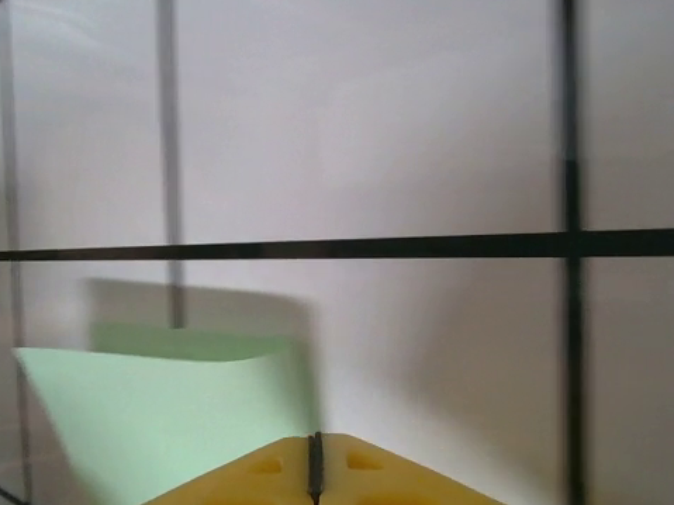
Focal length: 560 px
What's the range from the camera to the spot at pixel column 494, row 116? (in mm)

95 mm

Tell me which of the spot at pixel column 245, row 66 and the sheet at pixel column 165, row 405 is more distant from the lens.

the sheet at pixel column 165, row 405

The spot at pixel column 47, row 248 is how far from the sheet at pixel column 165, row 405? (in mm)

80 mm

